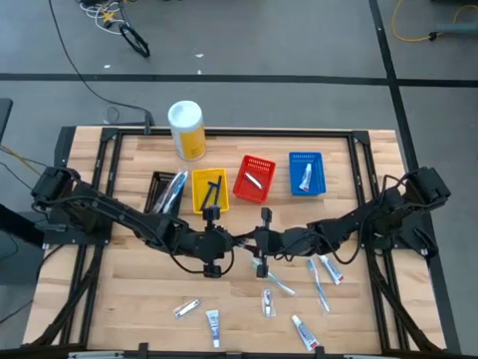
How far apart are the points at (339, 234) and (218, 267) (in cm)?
30.8
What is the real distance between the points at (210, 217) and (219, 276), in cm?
15.0
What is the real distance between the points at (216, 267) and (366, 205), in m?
0.390
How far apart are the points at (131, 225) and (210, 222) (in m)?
0.221
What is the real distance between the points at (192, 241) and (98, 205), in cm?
21.2
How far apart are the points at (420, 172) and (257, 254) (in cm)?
42.8
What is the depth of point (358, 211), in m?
0.727
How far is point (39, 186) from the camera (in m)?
0.664
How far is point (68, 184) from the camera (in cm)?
71.0
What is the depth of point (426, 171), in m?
0.687
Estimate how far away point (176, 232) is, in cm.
72.3
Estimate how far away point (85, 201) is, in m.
0.653
